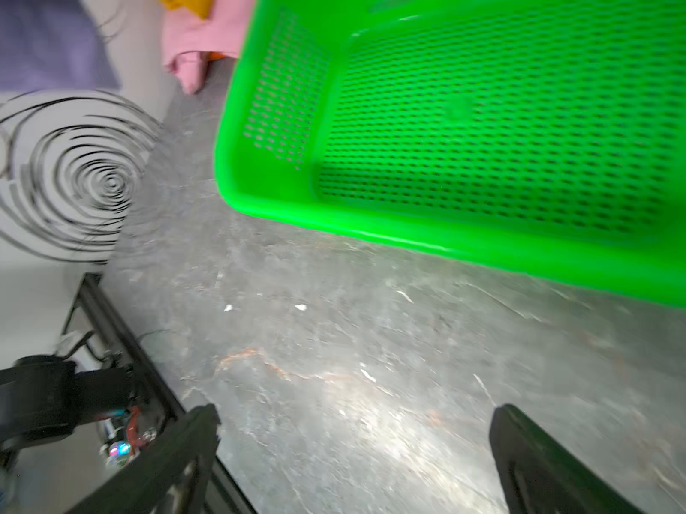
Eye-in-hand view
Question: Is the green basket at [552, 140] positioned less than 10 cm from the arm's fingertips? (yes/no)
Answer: No

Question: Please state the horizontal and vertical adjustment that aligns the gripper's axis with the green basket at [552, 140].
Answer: 14.6 cm to the right / 6.5 cm up

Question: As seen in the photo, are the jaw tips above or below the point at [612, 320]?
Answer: Below

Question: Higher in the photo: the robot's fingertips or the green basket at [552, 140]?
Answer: The green basket at [552, 140]

